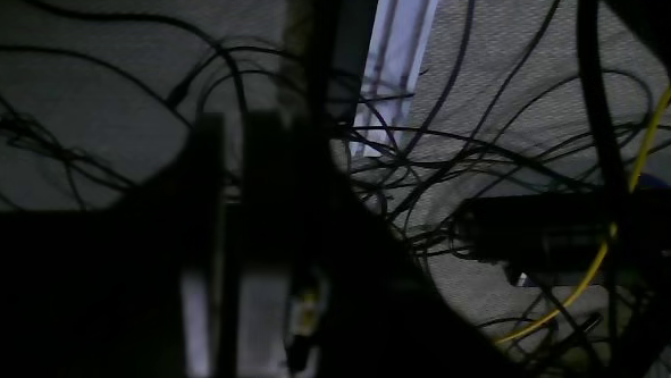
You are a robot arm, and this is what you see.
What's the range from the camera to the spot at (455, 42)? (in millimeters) ~653 millimeters
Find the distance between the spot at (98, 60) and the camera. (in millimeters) ~601 millimeters
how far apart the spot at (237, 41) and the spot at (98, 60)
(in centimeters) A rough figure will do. ~14 centimeters
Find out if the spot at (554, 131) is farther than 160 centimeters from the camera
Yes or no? No
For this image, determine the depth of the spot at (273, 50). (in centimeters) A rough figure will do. ~61 centimeters
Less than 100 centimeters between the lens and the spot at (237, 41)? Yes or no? Yes
